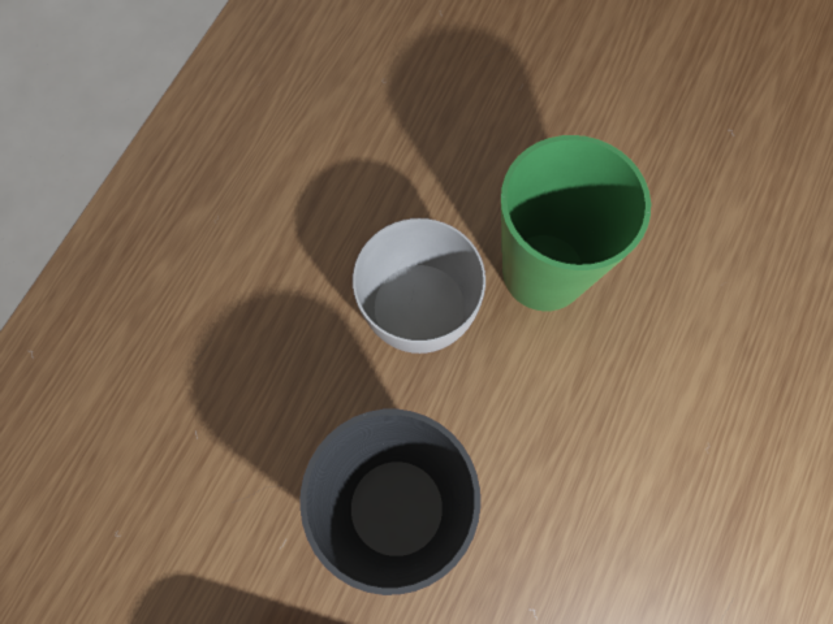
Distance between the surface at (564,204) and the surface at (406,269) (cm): 10.8
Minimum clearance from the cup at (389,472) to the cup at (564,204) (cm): 9.7
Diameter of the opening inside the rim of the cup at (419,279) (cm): 7.3
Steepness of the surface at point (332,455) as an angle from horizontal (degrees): 82
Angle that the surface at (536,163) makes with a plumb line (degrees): 7
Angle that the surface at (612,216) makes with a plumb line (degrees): 7
